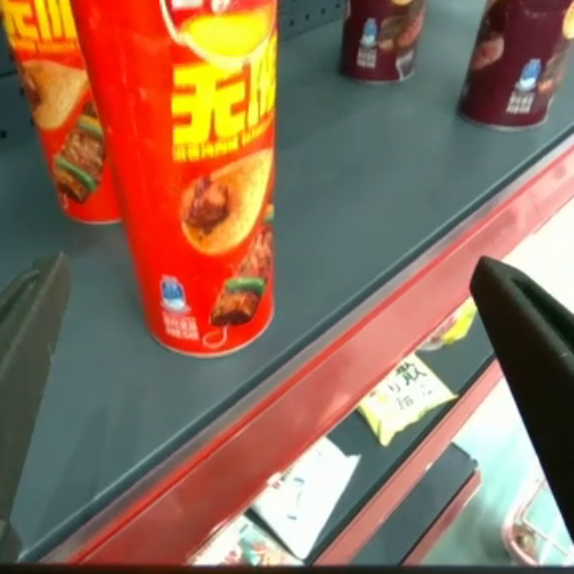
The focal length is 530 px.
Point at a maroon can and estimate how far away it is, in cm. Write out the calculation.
Location: (369, 40)
Edges: (343, 37), (418, 42)
Apparent span = √((418 − 343)² + (42 − 37)²) = 75 px
True span ≈ 6.4 cm
Depth = focal length × true span ÷ apparent span = 530 × 6.4 ÷ 75 = 45.2 cm
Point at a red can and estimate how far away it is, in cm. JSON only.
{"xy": [180, 55], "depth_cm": 15.6}
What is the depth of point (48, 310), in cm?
11.7
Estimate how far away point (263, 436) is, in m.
0.238
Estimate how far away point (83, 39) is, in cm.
16.5
